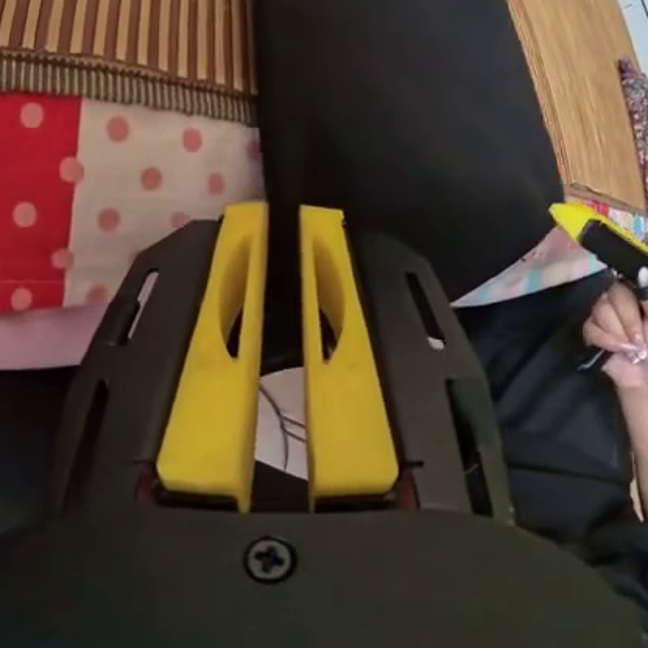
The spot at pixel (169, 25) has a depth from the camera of 0.15m.
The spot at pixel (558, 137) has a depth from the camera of 0.48m.
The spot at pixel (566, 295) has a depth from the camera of 0.67m.
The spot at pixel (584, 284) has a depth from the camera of 0.67m.
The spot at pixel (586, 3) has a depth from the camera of 0.77m.
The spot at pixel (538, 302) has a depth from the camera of 0.69m.
